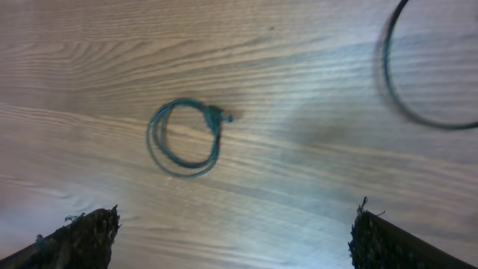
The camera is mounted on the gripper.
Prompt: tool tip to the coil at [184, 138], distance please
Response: 269 millimetres.

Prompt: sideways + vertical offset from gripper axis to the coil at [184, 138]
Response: Left by 78 millimetres; down by 82 millimetres.

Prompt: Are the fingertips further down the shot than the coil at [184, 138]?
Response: Yes.

